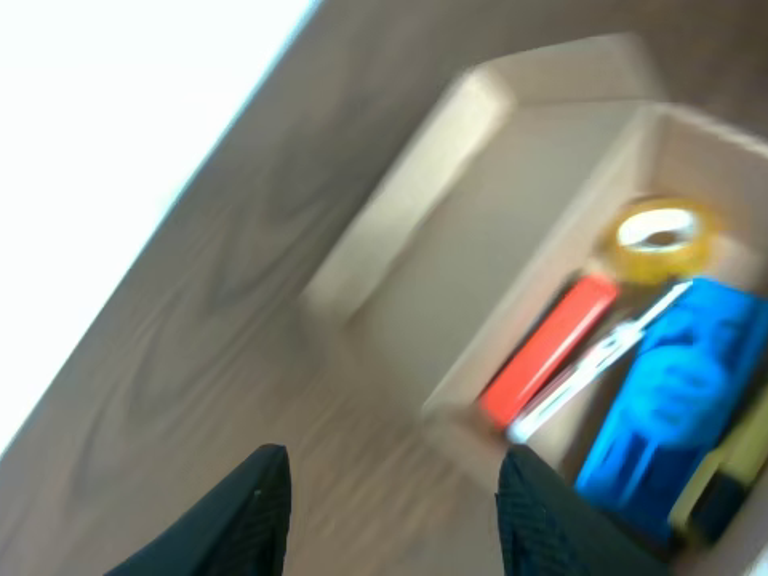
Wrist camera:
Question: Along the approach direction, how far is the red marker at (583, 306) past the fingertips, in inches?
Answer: roughly 7.5 inches

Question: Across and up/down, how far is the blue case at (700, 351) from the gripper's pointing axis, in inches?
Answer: 6.8 inches right, then 3.4 inches down

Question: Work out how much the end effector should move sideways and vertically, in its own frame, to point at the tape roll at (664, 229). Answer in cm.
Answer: 16.1 centimeters right, then 2.9 centimeters down

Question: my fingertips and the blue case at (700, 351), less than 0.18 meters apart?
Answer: no

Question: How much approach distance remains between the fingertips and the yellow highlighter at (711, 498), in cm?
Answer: roughly 10.7 centimeters

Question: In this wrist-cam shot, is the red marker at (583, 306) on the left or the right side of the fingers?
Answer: right

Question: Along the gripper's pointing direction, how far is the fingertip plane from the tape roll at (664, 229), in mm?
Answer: roughly 216 millimeters

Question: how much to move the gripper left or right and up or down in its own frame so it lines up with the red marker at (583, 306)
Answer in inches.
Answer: 4.4 inches right, then 2.6 inches down

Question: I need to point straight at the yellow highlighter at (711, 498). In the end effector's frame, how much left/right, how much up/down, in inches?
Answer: 6.1 inches right, then 5.0 inches down

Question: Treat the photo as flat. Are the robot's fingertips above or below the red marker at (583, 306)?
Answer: below

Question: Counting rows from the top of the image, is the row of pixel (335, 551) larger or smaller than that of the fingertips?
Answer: larger

